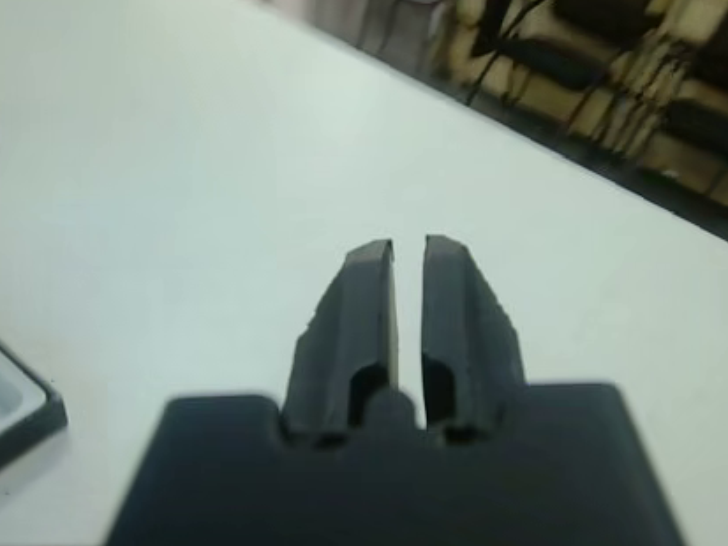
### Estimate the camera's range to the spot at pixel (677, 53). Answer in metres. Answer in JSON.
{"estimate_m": 2.14}

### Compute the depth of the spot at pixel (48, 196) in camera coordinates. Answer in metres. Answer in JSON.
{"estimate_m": 0.35}

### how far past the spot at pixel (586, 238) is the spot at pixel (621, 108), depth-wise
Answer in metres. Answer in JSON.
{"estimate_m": 1.87}

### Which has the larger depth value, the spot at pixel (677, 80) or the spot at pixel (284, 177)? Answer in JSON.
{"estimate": "spot at pixel (677, 80)"}

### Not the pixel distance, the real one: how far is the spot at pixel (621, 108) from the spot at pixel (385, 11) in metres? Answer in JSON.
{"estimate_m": 1.59}

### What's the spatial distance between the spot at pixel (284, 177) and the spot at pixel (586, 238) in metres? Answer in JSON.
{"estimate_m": 0.27}

